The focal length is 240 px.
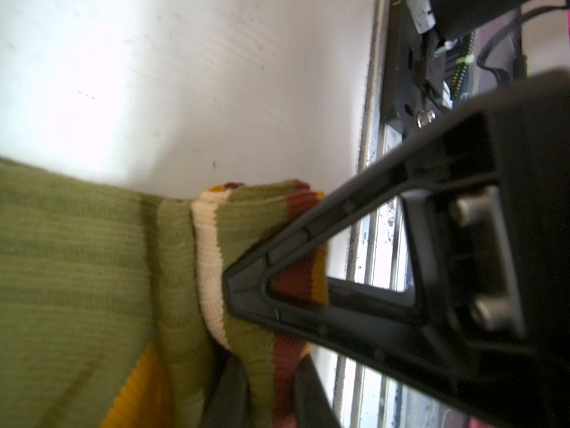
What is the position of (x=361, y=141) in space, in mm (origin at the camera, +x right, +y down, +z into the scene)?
(49, -44, 158)

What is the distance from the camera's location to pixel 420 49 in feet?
0.601

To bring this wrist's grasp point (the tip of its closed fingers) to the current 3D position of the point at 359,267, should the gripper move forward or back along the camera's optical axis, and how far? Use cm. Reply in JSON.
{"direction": "forward", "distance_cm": 5.8}

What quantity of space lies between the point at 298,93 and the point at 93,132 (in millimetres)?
92

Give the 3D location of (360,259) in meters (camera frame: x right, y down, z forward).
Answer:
(0.047, 0.027, 0.153)

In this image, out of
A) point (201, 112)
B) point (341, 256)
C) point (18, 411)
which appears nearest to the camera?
point (18, 411)

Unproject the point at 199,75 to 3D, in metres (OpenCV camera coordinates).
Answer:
(-0.034, -0.051, 0.093)

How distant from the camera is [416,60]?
7.06 inches

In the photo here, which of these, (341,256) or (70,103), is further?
(341,256)

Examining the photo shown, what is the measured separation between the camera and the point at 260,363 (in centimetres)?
6.6

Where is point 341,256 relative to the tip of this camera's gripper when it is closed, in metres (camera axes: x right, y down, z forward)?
(0.039, -0.027, 0.050)

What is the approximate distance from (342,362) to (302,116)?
135 millimetres

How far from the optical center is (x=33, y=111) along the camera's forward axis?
0.064 m

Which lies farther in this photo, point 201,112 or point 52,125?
point 201,112

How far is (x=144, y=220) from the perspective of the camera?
73 millimetres

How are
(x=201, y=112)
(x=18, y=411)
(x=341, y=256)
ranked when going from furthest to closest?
(x=341, y=256) → (x=201, y=112) → (x=18, y=411)

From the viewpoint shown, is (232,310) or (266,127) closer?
(232,310)

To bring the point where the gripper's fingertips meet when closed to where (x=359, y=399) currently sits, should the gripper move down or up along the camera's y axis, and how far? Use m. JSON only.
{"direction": "down", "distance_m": 0.057}

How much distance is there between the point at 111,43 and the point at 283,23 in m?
0.080

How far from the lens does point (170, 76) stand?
3.40 inches

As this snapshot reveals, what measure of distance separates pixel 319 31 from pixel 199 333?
152mm

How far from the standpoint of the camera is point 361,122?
0.517 feet

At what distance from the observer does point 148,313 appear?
0.242 ft

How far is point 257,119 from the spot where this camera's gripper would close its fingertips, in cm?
9.3

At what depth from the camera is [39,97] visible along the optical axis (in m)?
0.065

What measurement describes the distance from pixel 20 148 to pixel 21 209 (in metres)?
0.017

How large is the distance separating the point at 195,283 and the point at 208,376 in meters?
0.029
